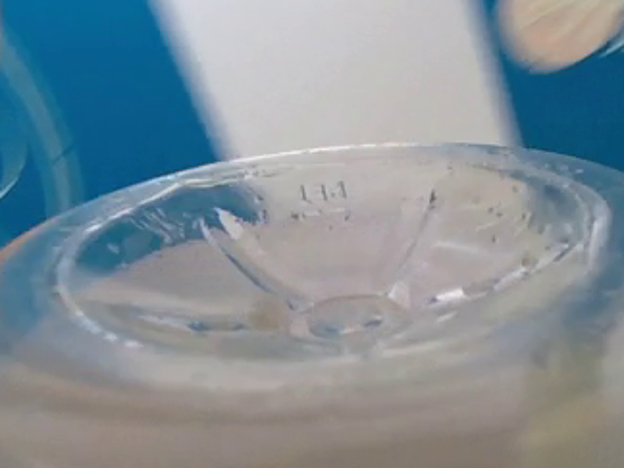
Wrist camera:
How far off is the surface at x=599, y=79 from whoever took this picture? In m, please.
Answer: 0.317 m.
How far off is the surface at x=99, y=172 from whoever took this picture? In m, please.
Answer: 0.360 m.
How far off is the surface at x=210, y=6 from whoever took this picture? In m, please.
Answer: 0.326 m.
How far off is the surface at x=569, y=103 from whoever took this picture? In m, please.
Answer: 0.322 m.
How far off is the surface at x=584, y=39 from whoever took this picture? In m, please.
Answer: 0.312 m.
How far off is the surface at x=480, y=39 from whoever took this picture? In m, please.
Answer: 0.317 m.
